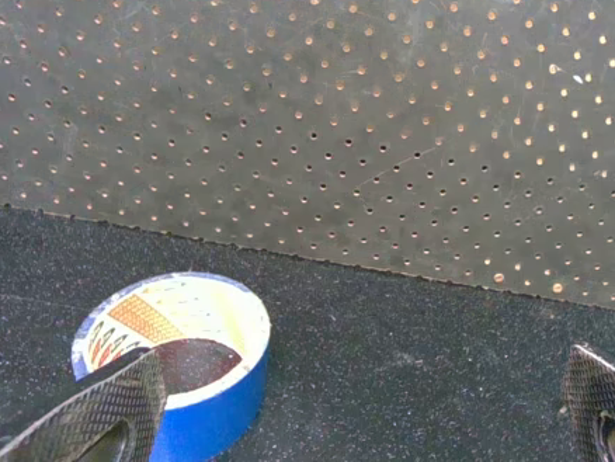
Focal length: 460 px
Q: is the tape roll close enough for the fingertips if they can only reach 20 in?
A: yes
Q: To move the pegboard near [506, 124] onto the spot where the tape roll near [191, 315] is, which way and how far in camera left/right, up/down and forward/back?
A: 7.8 in to the left, 4.8 in down and 2.7 in back
